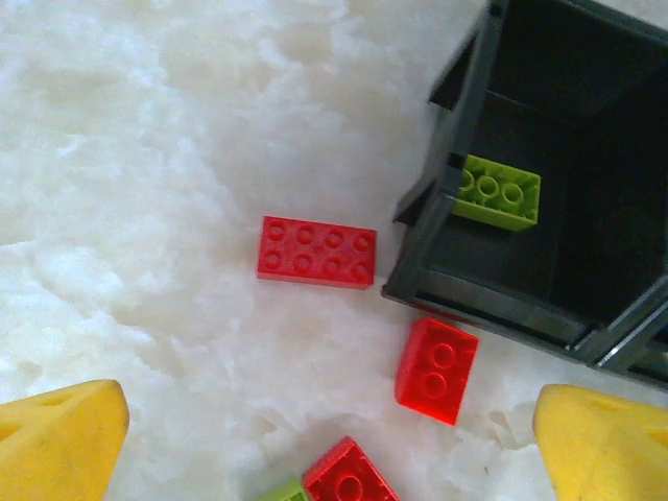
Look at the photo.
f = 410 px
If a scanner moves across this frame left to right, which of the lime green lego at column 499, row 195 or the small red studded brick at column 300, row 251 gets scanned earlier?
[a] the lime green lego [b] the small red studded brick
[b]

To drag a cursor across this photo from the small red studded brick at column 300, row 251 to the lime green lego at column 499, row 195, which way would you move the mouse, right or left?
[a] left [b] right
[b]

